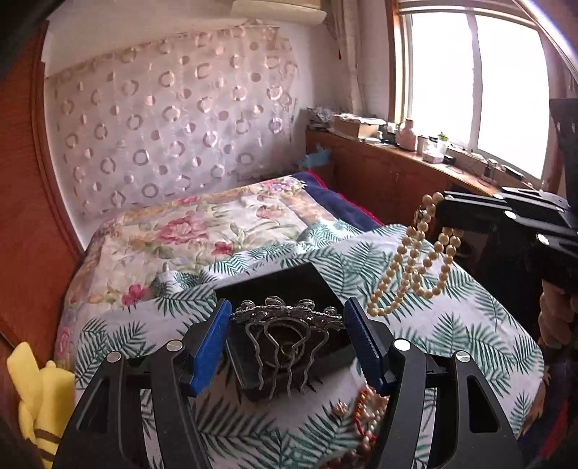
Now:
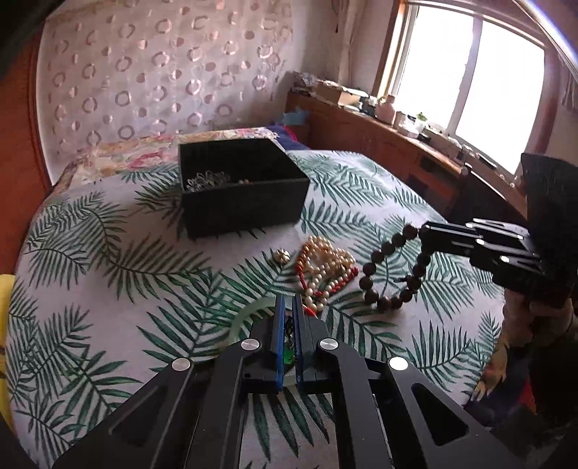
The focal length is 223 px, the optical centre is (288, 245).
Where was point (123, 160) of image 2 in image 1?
[151, 228]
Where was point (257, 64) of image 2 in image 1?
[270, 106]
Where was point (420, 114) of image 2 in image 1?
[440, 134]
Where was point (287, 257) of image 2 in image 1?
[346, 409]
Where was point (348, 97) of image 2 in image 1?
[366, 129]
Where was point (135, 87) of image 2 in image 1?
[151, 144]
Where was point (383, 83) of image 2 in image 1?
[398, 106]
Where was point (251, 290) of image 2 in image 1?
[317, 444]
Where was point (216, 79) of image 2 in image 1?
[232, 128]
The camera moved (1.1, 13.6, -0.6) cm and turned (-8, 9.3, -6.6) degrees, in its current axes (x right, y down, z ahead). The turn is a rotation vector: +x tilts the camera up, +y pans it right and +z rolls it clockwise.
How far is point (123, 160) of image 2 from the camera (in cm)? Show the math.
In image 1: (151, 228)
Lens distortion: too large to triangulate
Depth by eye ~ 86.1 cm
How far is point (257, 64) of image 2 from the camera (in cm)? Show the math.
In image 1: (270, 106)
Lens distortion: too large to triangulate
Depth by eye ~ 151.8 cm
